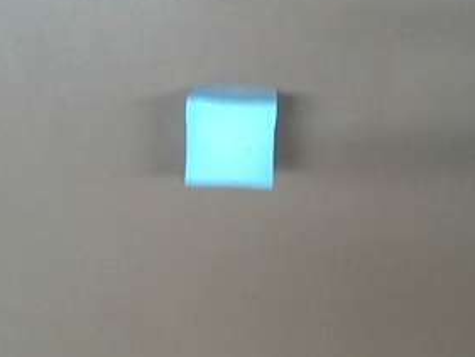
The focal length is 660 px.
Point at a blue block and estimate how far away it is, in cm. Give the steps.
Location: (229, 120)
Edge pixels: (186, 137), (274, 137)
Size in the image = 274 - 186 = 88 px
Physical size ≈ 5.9 cm
Distance from the camera = focal length · physical size / size in the image = 660 · 5.9 / 88 = 44.3 cm
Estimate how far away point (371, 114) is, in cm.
49.4
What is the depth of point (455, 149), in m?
0.499
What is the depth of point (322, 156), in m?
0.504
